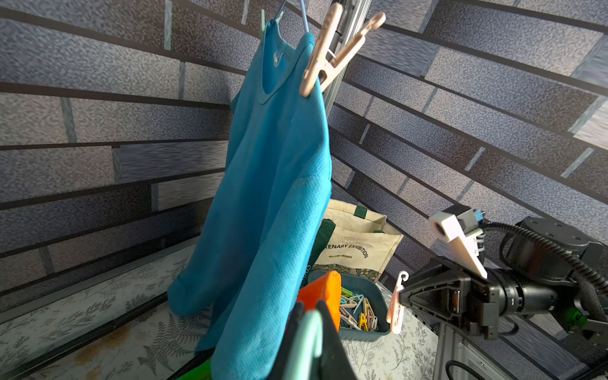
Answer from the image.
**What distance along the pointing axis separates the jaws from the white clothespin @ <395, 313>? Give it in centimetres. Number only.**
12.8

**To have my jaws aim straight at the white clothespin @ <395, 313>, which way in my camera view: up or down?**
down

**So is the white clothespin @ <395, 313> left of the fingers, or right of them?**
right

